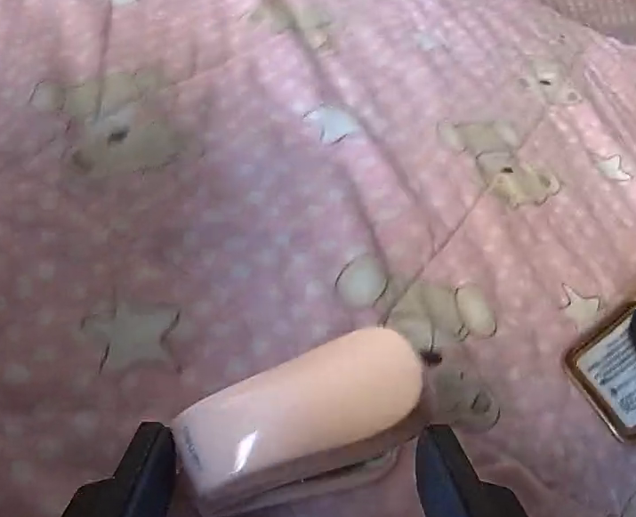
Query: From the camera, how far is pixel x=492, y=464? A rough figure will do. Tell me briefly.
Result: Roughly 15 cm.
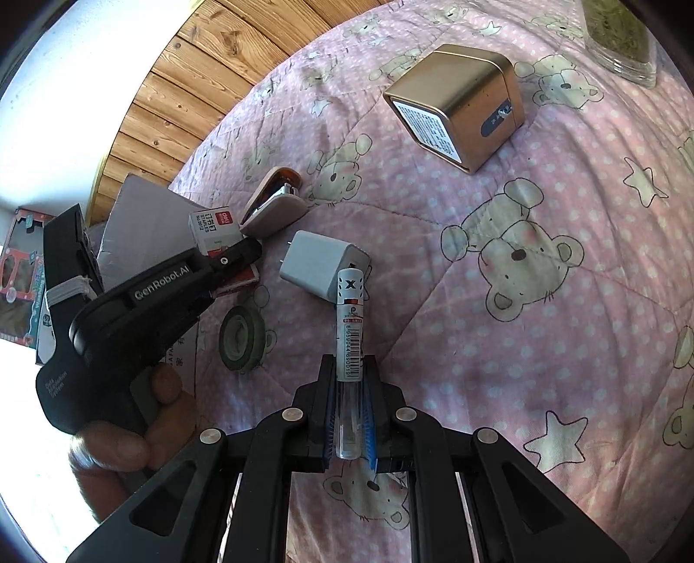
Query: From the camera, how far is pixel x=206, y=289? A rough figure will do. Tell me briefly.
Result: Roughly 14 cm.
